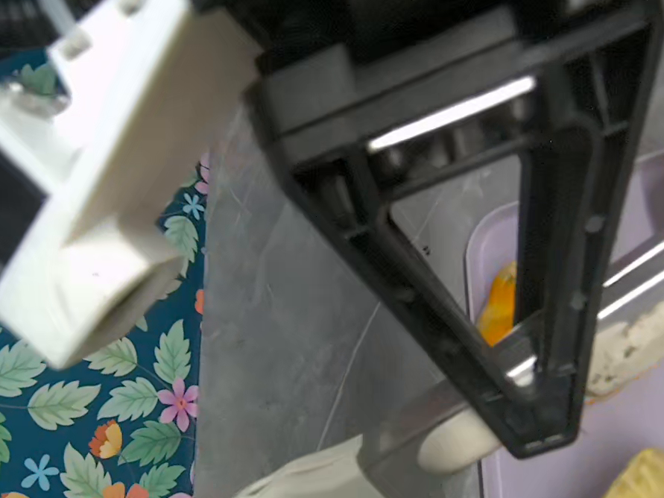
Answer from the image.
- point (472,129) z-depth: 9.1 cm
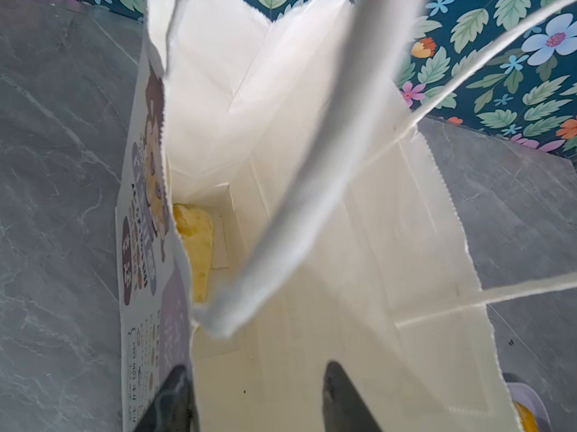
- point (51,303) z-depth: 30.9 cm
